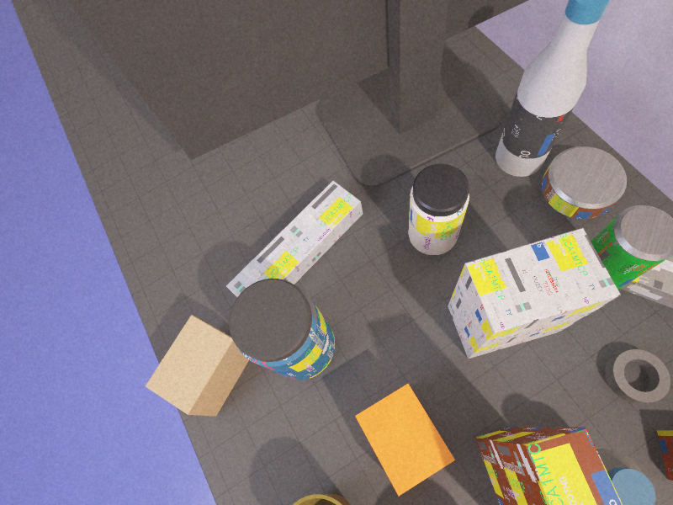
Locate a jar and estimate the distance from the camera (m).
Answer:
(437,208), 0.421 m

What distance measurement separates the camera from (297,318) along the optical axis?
0.37 metres

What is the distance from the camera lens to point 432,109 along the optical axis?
1.882 feet

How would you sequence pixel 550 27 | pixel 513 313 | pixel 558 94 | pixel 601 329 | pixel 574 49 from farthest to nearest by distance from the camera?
pixel 550 27 → pixel 601 329 → pixel 558 94 → pixel 574 49 → pixel 513 313

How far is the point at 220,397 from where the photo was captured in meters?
0.48

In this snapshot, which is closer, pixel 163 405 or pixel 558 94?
pixel 558 94

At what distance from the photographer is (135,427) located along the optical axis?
1.43 meters

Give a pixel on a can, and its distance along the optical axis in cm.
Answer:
(584, 183), 49.9 cm

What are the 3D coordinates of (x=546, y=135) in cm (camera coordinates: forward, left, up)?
(47.3, -23.1, 12.9)

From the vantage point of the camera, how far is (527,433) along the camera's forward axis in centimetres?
33.8

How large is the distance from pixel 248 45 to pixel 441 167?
8.69 inches

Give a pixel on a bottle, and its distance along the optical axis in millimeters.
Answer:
(548, 91), 419 millimeters

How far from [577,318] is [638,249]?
82 millimetres

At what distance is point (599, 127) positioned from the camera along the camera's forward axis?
0.86 meters

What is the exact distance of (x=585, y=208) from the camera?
49.2cm

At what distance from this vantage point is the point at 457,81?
23.97 inches

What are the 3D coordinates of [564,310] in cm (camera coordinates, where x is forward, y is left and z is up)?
(34.2, -18.1, -4.7)

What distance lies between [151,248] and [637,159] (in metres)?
0.88

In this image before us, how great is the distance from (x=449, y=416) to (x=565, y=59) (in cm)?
36.8

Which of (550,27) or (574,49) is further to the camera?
(550,27)
